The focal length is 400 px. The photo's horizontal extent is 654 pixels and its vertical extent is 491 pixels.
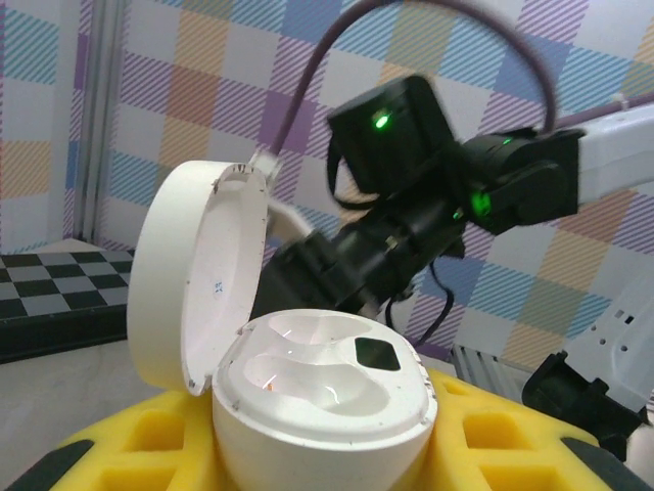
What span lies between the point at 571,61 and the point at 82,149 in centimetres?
82.7

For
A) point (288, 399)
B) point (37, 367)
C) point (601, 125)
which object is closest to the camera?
point (288, 399)

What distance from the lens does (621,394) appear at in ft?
1.127

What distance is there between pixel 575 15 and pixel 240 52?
0.517 metres

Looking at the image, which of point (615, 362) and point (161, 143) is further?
point (161, 143)

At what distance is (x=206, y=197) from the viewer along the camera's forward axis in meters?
0.063

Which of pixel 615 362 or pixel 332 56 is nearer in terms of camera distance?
pixel 615 362

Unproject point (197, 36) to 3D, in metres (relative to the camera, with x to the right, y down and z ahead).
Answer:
(-0.209, -0.357, 0.675)

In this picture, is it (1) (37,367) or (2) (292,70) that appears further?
(2) (292,70)

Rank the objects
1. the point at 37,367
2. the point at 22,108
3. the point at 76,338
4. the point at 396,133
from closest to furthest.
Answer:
the point at 396,133
the point at 37,367
the point at 76,338
the point at 22,108

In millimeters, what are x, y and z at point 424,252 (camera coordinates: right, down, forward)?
(69, 4, 269)

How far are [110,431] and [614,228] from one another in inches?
30.56

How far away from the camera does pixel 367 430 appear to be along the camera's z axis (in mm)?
55

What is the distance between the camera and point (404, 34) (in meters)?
0.625

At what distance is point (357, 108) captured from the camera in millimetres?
242

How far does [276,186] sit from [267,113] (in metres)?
0.127

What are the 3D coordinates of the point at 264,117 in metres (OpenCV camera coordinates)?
(-0.098, -0.224, 0.691)

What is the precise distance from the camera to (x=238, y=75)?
0.681 m

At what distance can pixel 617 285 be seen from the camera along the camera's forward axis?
2.184 feet

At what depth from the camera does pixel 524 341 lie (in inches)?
27.99

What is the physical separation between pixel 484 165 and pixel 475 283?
1.574ft

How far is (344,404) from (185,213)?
0.125ft

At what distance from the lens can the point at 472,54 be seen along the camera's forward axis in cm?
61.7
